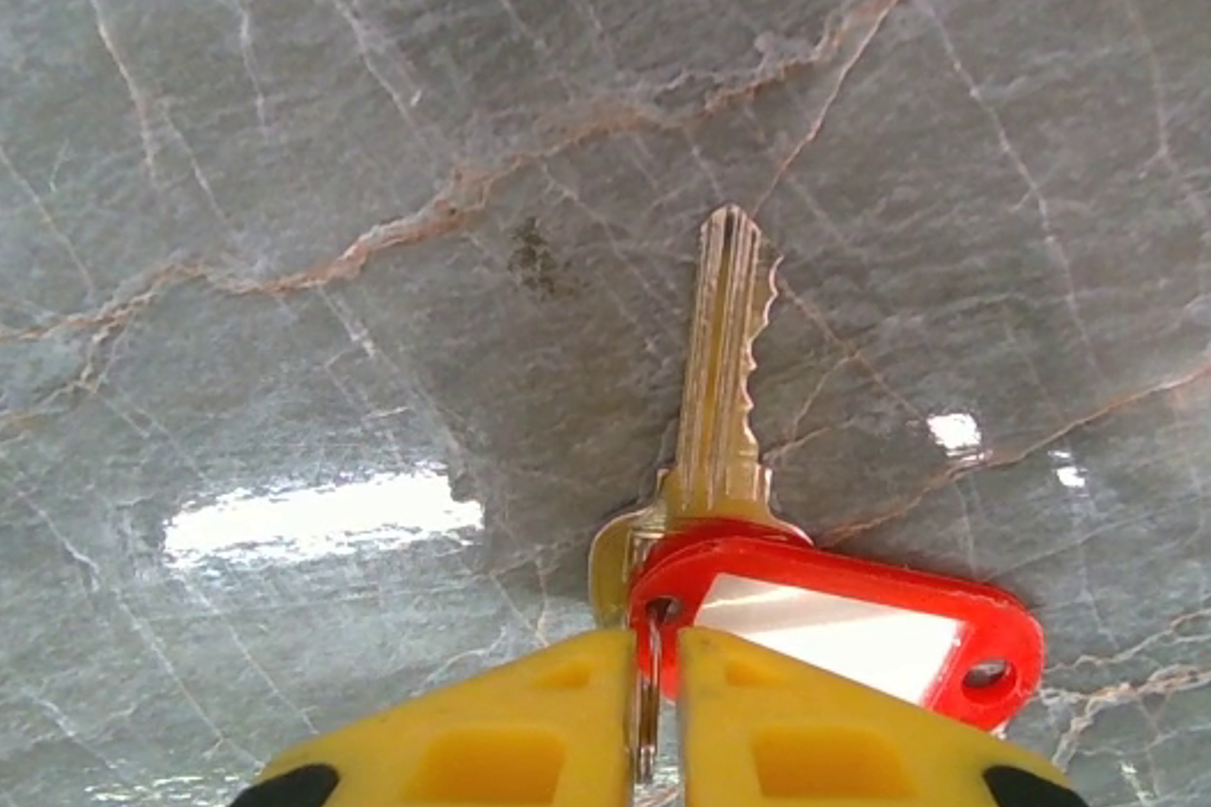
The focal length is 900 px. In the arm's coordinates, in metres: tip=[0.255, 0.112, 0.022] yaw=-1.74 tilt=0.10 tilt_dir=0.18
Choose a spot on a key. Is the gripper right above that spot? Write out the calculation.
Key: at (718, 477)
Spot straight below the gripper: (662, 627)
Offset right in the picture ≈ 0.006 m
Offset up in the picture ≈ 0.017 m
Picture right, in the arm's axes = (cos(yaw), sin(yaw)) = (cos(-1.74), sin(-1.74)) = (-0.168, -0.986)
Picture up, in the arm's axes = (-sin(yaw), cos(yaw)) = (0.986, -0.168)
Move = offset right · picture right + offset up · picture up = 0.006 · (-0.168, -0.986) + 0.017 · (0.986, -0.168) = (0.016, -0.009) m
Target = tip + move = (0.255, 0.112) + (0.016, -0.009) = (0.271, 0.103) m
Length of the move = √(0.016² + (-0.009)²) = 0.018 m
Lined up (within 0.02 m)? 0.018 < 0.02, so yes
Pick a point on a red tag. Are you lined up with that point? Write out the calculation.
Red tag: at (940, 642)
Spot straight below the gripper: (662, 627)
Offset right in the picture ≈ 0.032 m
Offset up in the picture ≈ -0.004 m
Picture right, in the arm's axes = (cos(yaw), sin(yaw)) = (cos(-1.74), sin(-1.74)) = (-0.168, -0.986)
Picture up, in the arm's axes = (-sin(yaw), cos(yaw)) = (0.986, -0.168)
Move = offset right · picture right + offset up · picture up = 0.032 · (-0.168, -0.986) + (-0.004) · (0.986, -0.168) = (-0.009, -0.031) m
Target = tip + move = (0.255, 0.112) + (-0.009, -0.031) = (0.246, 0.081) m
Length of the move = √((-0.009)² + (-0.031)²) = 0.032 m
Lined up (within 0.02 m)? 0.032 ≥ 0.02, so no
